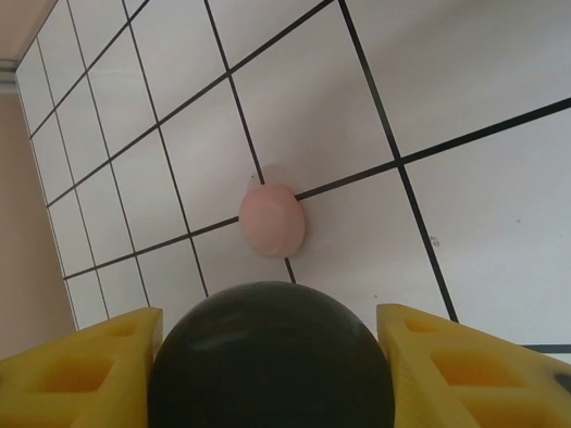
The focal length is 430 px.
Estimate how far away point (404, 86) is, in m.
0.22
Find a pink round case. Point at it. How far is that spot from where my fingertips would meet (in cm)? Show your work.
Where the fingertips would meet: pixel (270, 330), depth ≈ 9.3 cm
Pink round case: pixel (272, 219), depth ≈ 27.1 cm
Forward = object depth - fingertip depth = 27.1 - 9.3 = 17.8 cm
Right of the fingertips ≈ 0.5 cm
Down from the fingertips ≈ -0.4 cm
Total distance = √(forward² + right² + down²) = √(17.8² + 0.5² + (-0.4)²) = 17.8 cm
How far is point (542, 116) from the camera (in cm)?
18.0
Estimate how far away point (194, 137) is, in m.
0.34
